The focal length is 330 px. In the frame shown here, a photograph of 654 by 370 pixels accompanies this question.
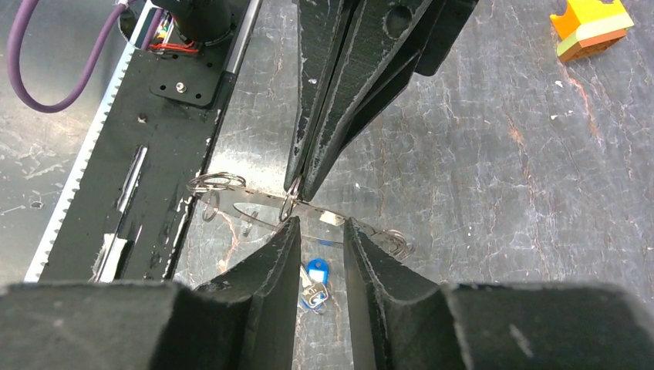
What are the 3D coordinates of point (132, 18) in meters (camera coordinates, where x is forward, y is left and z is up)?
(0.389, 0.228, 0.198)

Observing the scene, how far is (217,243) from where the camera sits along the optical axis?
1.113 feet

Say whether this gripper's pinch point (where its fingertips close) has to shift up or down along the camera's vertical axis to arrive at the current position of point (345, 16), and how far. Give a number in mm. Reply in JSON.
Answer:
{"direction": "up", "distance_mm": 70}

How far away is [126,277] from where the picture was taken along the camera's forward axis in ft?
1.070

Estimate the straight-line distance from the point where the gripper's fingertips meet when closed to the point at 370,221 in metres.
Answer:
0.213

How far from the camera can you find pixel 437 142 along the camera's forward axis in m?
0.381

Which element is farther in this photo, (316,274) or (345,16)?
(316,274)

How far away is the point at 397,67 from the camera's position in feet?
0.454

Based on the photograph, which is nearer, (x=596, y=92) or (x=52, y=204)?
(x=52, y=204)

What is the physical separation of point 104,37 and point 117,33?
1.9 cm

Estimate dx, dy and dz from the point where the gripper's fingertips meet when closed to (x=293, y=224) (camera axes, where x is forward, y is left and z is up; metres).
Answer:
(-0.015, 0.011, 0.001)

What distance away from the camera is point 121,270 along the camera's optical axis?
1.072 feet

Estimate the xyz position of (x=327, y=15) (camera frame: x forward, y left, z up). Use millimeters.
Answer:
(105, -1, 54)

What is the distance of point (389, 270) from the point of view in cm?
8.8

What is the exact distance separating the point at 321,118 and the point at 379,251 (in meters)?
0.052

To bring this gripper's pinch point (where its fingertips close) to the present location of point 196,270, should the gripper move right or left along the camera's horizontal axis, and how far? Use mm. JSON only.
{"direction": "left", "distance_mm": 127}

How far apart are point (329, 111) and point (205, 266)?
0.883 ft

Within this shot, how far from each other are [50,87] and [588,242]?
0.617 m

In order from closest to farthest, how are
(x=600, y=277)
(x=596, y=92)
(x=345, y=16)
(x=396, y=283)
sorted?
(x=396, y=283)
(x=345, y=16)
(x=600, y=277)
(x=596, y=92)

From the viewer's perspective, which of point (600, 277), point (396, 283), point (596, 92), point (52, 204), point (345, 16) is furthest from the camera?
point (596, 92)

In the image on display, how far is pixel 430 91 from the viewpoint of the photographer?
395 millimetres

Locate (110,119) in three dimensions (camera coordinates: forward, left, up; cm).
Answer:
(35.6, 23.1, 7.2)

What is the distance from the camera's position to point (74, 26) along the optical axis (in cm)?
38.2

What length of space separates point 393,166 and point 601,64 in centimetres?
31.0

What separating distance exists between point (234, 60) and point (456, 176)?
11.26 inches

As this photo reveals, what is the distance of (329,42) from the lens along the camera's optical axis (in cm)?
10.9
